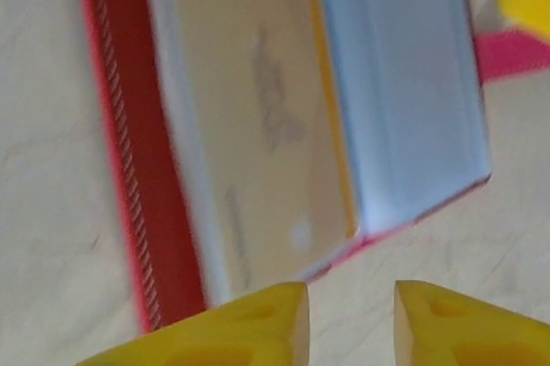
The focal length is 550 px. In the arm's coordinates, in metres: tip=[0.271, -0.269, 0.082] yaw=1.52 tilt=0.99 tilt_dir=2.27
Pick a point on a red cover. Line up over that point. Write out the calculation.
Red cover: at (172, 296)
Going straight down, the gripper lands at: (178, 277)
Offset right in the image: about 0.000 m
Offset up in the image: about -0.005 m
Image right, in the arm's axes = (cos(yaw), sin(yaw)) = (cos(1.52), sin(1.52)) = (0.051, 0.999)
Image up, in the arm's axes = (-sin(yaw), cos(yaw)) = (-0.999, 0.051)
Move = offset right * image right + offset up * image up = 0.000 * (0.051, 0.999) + (-0.005) * (-0.999, 0.051) = (0.005, 0.000) m
Target = tip + move = (0.271, -0.269) + (0.005, 0.000) = (0.276, -0.269) m
Distance to move = sqrt(0.005^2 + 0.000^2) = 0.005 m
Lined up to begin with (within 0.02 m)? 0.005 < 0.02, so yes
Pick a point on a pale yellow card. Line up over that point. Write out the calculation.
Pale yellow card: at (256, 51)
Going straight down, the gripper lands at: (178, 277)
Offset right in the image: about 0.015 m
Offset up in the image: about 0.055 m
Image right, in the arm's axes = (cos(yaw), sin(yaw)) = (cos(1.52), sin(1.52)) = (0.051, 0.999)
Image up, in the arm's axes = (-sin(yaw), cos(yaw)) = (-0.999, 0.051)
Move = offset right * image right + offset up * image up = 0.015 * (0.051, 0.999) + 0.055 * (-0.999, 0.051) = (-0.054, 0.018) m
Target = tip + move = (0.271, -0.269) + (-0.054, 0.018) = (0.217, -0.251) m
Distance to move = sqrt((-0.054)^2 + 0.018^2) = 0.057 m
Lined up to begin with (within 0.02 m)? 0.057 >= 0.02, so no
